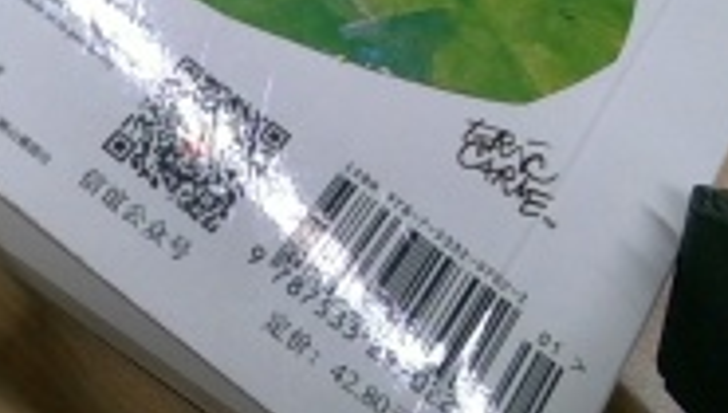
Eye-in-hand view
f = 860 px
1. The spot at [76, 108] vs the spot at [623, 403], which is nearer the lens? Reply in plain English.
The spot at [76, 108] is nearer the lens.
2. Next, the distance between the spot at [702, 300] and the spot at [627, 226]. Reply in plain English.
It comes to 0.4 in.
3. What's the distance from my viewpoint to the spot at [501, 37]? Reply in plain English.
4.2 in.
